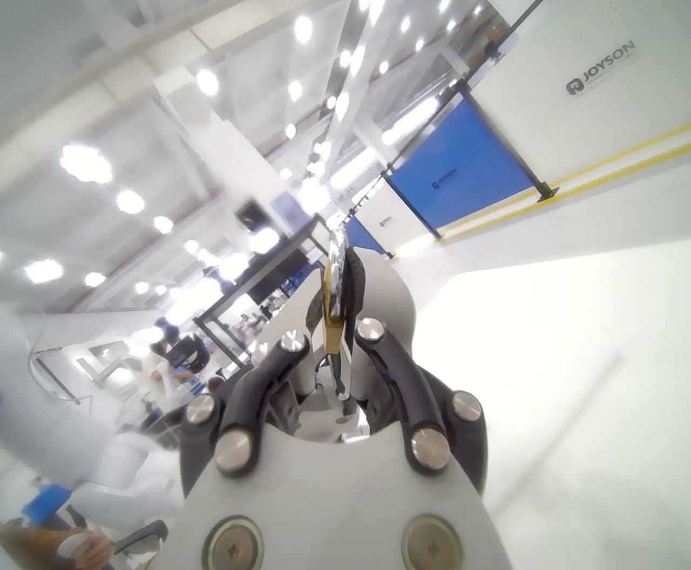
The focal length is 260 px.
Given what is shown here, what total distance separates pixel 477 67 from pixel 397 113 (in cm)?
386.6

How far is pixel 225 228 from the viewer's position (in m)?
4.774

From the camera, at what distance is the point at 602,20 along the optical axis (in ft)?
3.785

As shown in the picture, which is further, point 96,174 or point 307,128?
point 307,128

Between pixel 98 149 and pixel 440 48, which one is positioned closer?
pixel 98 149

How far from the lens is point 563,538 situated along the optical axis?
0.597 feet

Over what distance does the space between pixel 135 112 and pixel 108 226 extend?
161.0 cm

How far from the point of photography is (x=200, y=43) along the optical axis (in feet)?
6.149

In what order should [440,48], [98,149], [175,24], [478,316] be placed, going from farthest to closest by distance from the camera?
[440,48], [98,149], [175,24], [478,316]

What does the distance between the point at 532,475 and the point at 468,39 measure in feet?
21.248

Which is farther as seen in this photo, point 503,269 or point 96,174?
point 96,174

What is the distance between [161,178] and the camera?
10.121 ft

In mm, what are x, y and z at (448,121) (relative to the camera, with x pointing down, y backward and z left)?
(-1330, -2223, -916)

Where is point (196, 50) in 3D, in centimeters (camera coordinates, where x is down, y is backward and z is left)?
(-170.9, -187.2, 112.3)

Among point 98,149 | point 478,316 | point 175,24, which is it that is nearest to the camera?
point 478,316

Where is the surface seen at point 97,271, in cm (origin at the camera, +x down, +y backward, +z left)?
(-2.5, -348.9, 346.9)

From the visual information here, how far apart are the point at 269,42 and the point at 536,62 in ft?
8.008

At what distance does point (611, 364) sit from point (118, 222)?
14.098 ft

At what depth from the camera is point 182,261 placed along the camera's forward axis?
4781 mm

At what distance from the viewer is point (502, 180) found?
2284 mm

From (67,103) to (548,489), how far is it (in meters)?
2.754

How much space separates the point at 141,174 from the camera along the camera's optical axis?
2801mm

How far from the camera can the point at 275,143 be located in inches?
159.09
